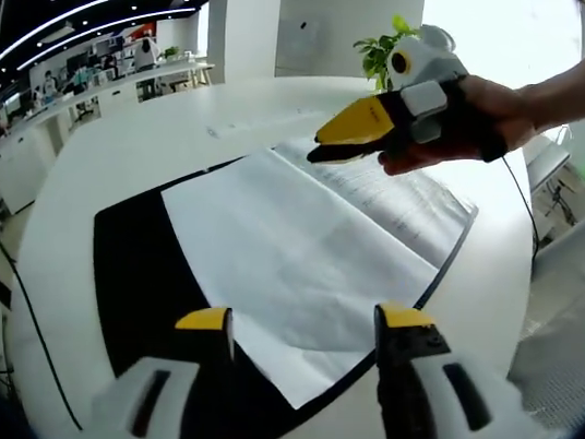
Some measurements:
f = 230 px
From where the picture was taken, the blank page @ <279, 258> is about 8 in away.
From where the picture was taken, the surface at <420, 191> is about 12 in away.
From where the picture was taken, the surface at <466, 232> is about 10 in away.
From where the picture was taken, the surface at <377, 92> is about 36 in away.
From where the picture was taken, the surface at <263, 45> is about 89 in away.
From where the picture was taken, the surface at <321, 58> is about 102 in away.
